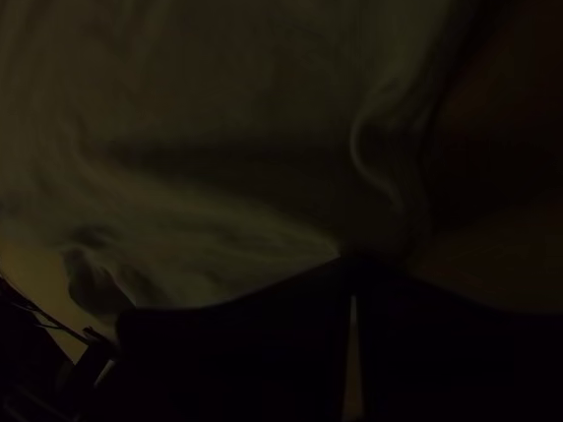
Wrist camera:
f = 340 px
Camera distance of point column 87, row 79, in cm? It's about 11.5 cm away.
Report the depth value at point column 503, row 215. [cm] I'd say 9.8 cm.
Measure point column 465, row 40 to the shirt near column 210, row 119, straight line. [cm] ~7.9 cm
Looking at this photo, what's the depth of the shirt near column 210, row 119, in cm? Somewhere near 10.3 cm.
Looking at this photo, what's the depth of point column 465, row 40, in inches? Maybe 2.8 in.
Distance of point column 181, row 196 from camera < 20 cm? Yes
